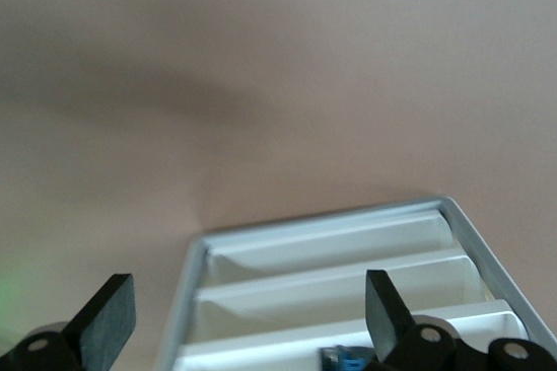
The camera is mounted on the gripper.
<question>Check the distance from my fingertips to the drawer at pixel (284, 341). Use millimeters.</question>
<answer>169 millimeters</answer>
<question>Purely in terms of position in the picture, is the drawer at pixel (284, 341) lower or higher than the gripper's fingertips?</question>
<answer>lower</answer>
